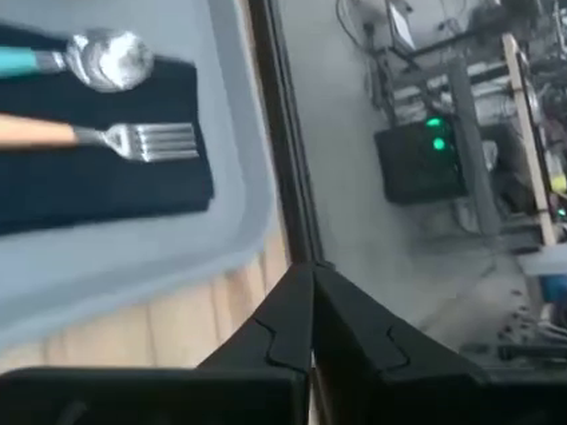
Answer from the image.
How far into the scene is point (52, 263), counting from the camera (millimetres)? about 233mm
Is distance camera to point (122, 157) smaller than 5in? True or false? false
